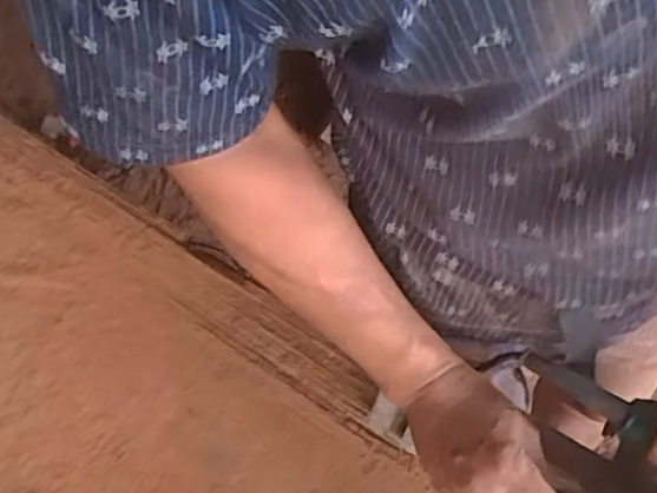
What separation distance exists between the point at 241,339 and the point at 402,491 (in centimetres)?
22.5

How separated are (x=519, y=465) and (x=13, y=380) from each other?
490 mm

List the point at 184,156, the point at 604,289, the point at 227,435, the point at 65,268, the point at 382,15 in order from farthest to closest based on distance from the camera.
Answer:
1. the point at 65,268
2. the point at 227,435
3. the point at 604,289
4. the point at 184,156
5. the point at 382,15

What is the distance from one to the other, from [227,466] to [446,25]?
19.20 inches

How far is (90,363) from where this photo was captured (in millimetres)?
676

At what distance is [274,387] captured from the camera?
0.694m

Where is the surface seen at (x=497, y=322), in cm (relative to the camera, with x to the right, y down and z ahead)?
(12.7, 6.0, 53.9)

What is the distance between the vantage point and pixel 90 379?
66.9 cm

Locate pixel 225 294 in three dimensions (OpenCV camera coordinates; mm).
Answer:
(-113, 54, 753)

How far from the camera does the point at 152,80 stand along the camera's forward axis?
339 mm

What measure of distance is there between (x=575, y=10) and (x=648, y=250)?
0.195 m

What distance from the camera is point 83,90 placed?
1.165ft

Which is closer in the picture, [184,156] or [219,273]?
[184,156]

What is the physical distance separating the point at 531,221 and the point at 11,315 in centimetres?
54.1

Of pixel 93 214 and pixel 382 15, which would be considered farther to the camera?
pixel 93 214

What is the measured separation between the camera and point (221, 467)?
2.077 ft

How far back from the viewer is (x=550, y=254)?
0.427 m

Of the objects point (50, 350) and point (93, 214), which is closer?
point (50, 350)

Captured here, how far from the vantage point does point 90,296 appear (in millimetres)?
722

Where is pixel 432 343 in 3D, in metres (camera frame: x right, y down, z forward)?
(0.071, 0.070, 0.488)

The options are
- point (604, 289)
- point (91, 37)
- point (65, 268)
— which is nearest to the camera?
point (91, 37)

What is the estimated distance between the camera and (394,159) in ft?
1.422
